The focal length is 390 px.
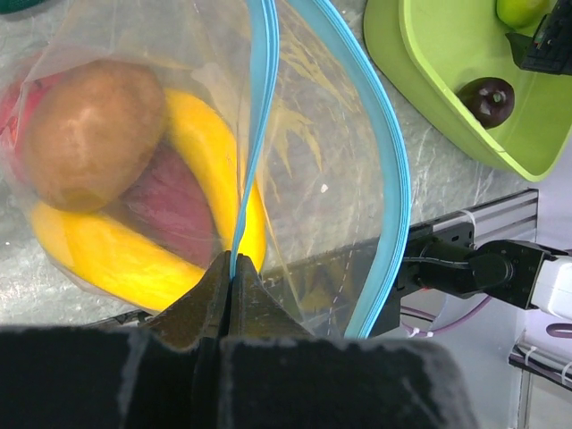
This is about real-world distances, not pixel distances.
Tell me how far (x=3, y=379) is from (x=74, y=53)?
0.309 m

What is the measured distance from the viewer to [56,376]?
0.098ft

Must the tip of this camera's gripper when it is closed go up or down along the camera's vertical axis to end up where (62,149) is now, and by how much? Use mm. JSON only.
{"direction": "up", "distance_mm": 51}

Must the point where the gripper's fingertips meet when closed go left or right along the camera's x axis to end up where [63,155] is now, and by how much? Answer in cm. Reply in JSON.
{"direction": "left", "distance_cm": 9.2}

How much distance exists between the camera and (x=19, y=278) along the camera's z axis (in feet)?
0.890

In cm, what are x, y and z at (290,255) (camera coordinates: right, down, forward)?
(0.3, 4.5, 43.4)

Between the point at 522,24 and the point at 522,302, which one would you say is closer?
the point at 522,302

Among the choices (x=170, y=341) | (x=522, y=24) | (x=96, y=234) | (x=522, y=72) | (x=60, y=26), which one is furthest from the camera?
(x=522, y=72)

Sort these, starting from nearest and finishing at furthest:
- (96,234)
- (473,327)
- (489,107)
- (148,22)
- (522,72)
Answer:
(96,234) → (148,22) → (489,107) → (522,72) → (473,327)

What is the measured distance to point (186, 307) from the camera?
8.9 centimetres

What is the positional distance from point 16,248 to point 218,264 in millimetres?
227

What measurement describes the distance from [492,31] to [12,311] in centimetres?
63.4

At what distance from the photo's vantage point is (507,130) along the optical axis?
57.4 centimetres

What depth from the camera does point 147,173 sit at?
0.721ft

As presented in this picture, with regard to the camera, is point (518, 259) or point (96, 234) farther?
point (518, 259)

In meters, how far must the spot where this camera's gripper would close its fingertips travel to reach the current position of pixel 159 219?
0.096

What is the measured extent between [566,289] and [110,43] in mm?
460

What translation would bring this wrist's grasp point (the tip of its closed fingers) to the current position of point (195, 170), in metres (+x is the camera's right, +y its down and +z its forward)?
(-0.036, -0.045, 0.080)

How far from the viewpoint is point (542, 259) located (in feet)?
1.306

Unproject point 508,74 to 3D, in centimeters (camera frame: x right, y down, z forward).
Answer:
(31.4, -19.9, 57.5)

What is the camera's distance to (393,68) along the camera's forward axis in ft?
1.339

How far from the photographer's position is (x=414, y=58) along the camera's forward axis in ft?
1.172

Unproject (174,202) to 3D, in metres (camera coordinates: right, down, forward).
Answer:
(-0.068, -0.007, 0.228)

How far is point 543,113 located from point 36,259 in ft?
2.113

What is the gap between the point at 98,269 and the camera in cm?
20.4

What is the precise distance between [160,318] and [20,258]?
0.254m

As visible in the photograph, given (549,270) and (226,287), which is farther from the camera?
(549,270)
